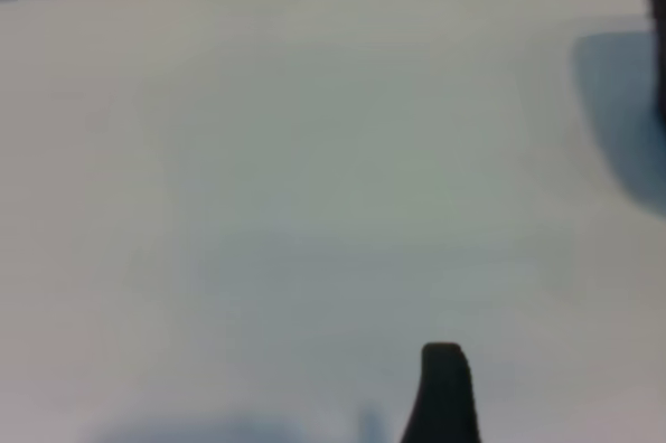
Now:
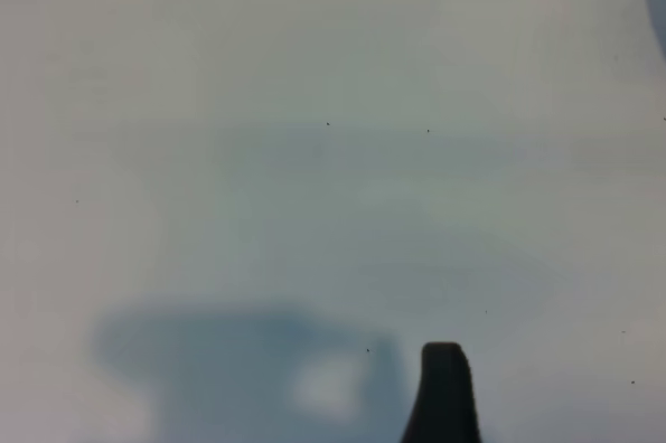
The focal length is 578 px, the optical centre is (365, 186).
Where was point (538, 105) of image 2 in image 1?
[476, 210]
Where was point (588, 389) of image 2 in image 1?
out of view
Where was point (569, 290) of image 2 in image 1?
[517, 395]
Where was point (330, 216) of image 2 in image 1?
[280, 333]
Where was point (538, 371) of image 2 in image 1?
out of view
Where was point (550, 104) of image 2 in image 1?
[486, 209]
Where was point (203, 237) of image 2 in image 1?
[150, 365]
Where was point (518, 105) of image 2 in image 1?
[457, 211]
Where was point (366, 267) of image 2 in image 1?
[318, 385]
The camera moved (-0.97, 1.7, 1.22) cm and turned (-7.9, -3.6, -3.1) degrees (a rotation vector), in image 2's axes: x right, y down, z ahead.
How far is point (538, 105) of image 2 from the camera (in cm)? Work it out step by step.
Same point in image 1: (476, 210)
Lens distortion: small
Corrected for the turn = (476, 210) rotated by (7.9, 3.6, 3.1) degrees = (515, 137)
Parallax in y = 137 - 105 = 32 px
Pixels from centre = 137 - 186 = -49 px
Depth = (focal length * move down - pixels from centre * move ahead) / parallax = (578 * 1.7 - (-49) * 1.22) / 32 = (982.6 - (-59.78)) / 32 = 1042.38 / 32 = 32.6 cm
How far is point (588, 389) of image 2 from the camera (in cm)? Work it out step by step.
Same point in image 1: out of view, so can't triangulate
Depth ≈ 25.6 cm
